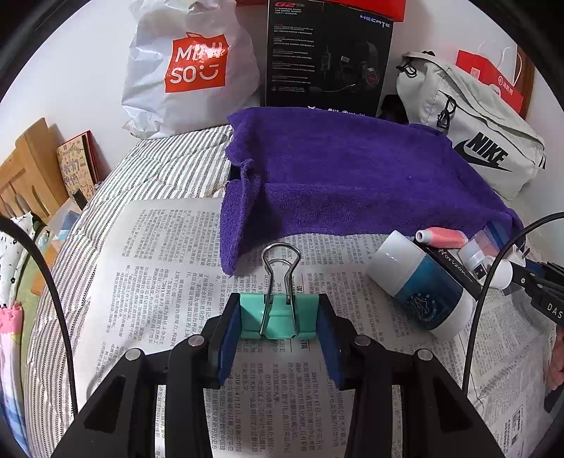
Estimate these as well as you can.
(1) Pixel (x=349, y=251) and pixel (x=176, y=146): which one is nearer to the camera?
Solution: Pixel (x=349, y=251).
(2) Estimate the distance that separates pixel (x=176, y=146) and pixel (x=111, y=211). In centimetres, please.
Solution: Approximately 14.0 centimetres.
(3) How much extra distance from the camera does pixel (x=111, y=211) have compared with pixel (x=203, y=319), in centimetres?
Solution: Approximately 6.1 centimetres.
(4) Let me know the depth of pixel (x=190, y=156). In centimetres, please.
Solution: Approximately 23.8 centimetres.
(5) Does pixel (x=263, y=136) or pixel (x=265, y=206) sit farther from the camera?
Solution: Pixel (x=263, y=136).
